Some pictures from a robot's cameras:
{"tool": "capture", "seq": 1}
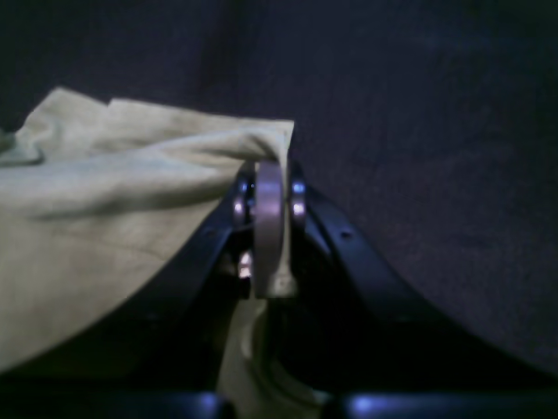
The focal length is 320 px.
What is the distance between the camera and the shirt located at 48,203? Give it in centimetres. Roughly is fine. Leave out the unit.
15

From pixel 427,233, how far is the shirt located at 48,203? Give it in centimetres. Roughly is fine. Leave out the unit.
19

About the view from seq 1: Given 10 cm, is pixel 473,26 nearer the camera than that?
nope

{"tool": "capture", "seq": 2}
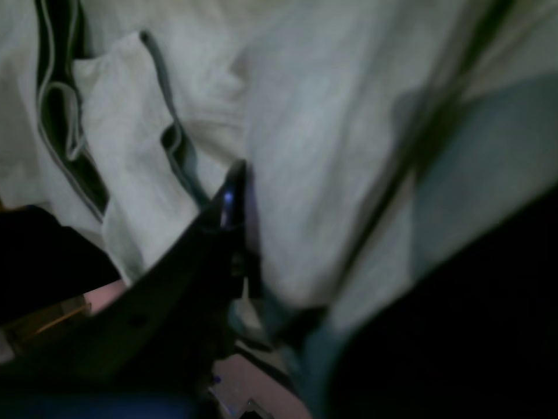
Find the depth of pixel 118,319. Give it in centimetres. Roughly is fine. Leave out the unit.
6

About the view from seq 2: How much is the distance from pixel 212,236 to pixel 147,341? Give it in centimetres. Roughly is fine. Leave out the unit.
3

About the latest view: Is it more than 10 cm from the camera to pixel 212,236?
nope

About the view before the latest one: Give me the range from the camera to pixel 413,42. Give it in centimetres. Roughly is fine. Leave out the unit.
20

